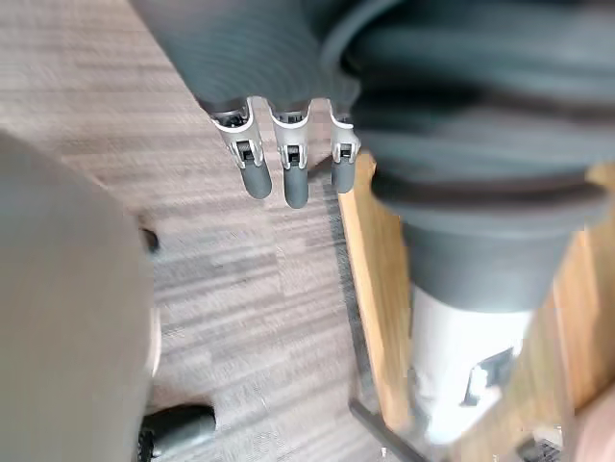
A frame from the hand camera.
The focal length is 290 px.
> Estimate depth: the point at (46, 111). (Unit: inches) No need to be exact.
17
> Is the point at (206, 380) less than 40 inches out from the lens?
yes
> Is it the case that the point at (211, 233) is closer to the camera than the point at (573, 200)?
no
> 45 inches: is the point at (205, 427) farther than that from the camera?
no
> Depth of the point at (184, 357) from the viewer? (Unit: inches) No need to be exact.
20
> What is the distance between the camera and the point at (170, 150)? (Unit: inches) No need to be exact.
20
